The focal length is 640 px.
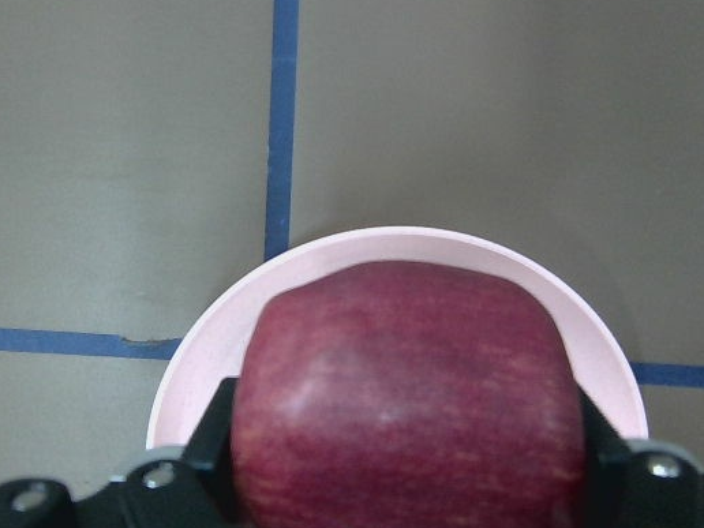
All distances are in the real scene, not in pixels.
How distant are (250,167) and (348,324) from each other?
144 mm

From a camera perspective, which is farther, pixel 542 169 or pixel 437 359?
pixel 542 169

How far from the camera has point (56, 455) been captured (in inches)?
11.00

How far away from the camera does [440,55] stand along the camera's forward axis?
0.25 meters

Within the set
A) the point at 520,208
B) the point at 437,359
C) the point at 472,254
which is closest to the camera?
the point at 437,359

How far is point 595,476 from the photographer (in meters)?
0.12

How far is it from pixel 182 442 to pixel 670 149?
23.1 centimetres

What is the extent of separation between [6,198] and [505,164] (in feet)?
0.67

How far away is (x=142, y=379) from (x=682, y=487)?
222mm

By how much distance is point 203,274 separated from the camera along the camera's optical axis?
264mm

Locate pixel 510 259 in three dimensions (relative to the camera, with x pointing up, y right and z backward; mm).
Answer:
(2, 59, -237)

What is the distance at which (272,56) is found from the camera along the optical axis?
247 mm

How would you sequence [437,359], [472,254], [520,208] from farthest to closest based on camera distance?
[520,208]
[472,254]
[437,359]

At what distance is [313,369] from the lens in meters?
0.12

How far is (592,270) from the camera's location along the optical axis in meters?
0.27

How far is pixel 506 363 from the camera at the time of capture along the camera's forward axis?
0.12 meters

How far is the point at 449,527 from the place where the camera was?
0.11 meters

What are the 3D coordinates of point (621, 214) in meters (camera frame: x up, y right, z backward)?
(0.020, 0.110, -0.262)

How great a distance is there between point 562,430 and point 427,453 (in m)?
0.03

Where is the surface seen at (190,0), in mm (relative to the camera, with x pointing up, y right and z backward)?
(101, -62, -243)

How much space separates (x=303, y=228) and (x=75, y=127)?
9.9 cm

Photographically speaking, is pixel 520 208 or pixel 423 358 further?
pixel 520 208
